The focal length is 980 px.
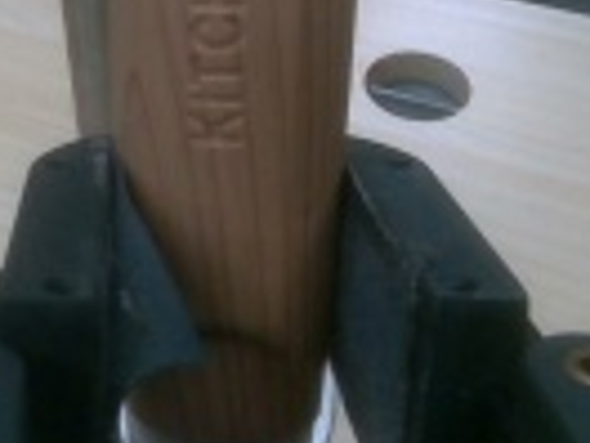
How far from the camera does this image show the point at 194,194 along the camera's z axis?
92 mm

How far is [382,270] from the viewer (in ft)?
0.286

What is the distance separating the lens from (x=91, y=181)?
9.3 cm

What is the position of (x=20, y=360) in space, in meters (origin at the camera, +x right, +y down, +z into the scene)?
(-0.021, 0.011, 0.074)

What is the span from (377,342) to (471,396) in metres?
0.010

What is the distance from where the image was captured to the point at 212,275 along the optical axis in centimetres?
9.5

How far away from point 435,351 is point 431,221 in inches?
0.57

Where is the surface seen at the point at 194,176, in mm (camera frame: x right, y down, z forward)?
(-10, -4, 91)

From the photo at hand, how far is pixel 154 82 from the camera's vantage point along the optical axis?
0.089 meters

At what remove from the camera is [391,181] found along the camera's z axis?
9.7 cm

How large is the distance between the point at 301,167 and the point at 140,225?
0.64 inches

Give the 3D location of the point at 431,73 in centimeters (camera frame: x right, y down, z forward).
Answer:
(6.5, -7.4, 49.4)

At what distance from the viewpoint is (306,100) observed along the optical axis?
0.298 ft

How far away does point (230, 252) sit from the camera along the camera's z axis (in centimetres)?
9.4

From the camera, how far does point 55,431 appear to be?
0.077 metres
